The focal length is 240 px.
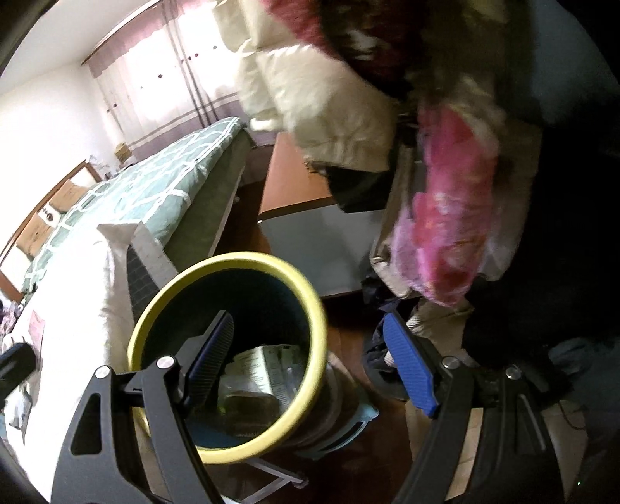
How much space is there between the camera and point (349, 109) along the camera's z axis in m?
0.149

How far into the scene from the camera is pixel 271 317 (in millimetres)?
319

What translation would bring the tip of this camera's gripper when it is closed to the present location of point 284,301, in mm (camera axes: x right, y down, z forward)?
(-28, 20, 147)

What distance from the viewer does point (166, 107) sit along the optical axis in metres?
2.202

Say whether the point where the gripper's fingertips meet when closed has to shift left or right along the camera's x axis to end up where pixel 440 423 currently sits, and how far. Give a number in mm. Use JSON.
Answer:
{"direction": "right", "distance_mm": 34}

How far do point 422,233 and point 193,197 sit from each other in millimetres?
1053

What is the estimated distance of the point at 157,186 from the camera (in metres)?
1.022

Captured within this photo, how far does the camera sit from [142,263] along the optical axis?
47.7 cm

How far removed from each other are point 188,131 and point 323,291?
9.256 feet

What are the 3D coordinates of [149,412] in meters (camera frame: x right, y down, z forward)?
(-0.045, 0.045, 0.045)

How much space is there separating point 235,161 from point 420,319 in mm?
1645

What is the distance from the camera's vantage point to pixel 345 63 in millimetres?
106

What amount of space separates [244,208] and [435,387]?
6.327 ft

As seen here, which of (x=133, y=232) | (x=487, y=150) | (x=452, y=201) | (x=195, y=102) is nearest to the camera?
(x=487, y=150)

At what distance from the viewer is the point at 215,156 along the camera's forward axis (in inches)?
49.49

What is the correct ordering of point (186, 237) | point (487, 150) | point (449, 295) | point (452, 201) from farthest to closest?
point (186, 237) > point (449, 295) > point (452, 201) > point (487, 150)

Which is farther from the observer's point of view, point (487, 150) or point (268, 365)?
point (268, 365)

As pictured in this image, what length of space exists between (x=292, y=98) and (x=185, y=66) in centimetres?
305.2

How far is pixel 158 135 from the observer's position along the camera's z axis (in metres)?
2.419

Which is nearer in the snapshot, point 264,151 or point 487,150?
point 487,150

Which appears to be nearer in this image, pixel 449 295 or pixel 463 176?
pixel 463 176

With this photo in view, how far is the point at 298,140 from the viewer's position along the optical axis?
198 millimetres

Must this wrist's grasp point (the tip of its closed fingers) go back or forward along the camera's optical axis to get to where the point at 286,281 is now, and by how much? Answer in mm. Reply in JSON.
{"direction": "forward", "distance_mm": 116}

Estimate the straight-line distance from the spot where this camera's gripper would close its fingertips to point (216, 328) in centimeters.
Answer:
5.4

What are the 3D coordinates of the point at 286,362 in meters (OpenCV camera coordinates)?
(-0.032, 0.164, 0.330)

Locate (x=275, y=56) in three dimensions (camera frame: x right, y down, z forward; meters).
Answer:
(-0.027, -0.164, 0.147)

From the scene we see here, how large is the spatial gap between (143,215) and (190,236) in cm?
23.9
